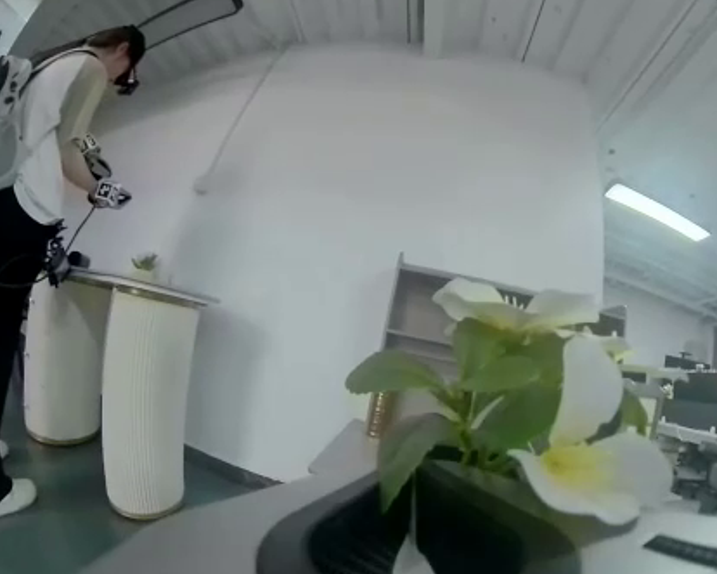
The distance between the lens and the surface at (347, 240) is 106 cm.
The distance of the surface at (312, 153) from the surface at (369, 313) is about 80 cm.
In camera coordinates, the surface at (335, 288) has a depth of 102 cm.
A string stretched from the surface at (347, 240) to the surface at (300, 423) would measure 74 cm.
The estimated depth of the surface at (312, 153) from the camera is 120 cm.
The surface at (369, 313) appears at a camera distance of 97 cm.
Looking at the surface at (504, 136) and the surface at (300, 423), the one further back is the surface at (504, 136).
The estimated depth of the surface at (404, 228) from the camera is 103 cm.
